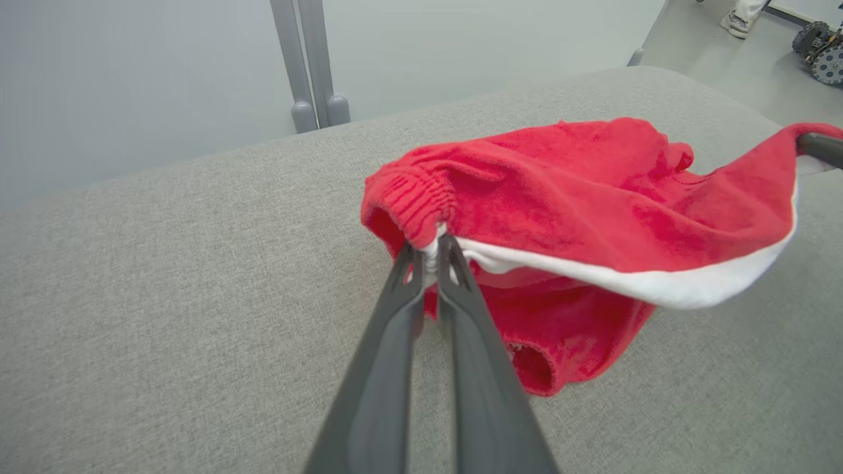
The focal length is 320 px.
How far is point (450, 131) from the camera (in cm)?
34.5
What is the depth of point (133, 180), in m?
0.283
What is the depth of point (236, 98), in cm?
54.1
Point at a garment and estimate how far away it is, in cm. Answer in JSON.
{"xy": [610, 201], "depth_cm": 14.1}
